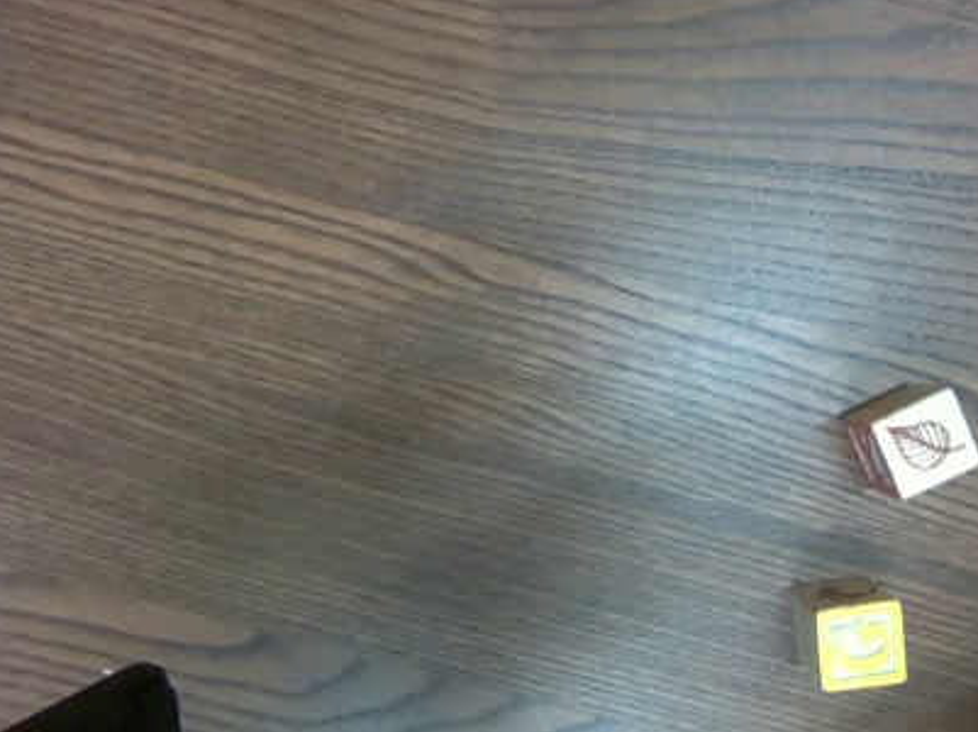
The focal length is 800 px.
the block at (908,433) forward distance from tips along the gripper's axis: 17.0 centimeters
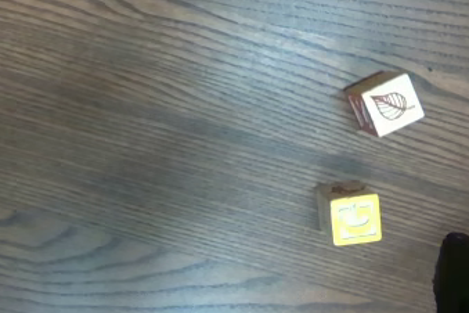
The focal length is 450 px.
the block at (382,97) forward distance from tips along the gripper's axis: 17.0 centimeters
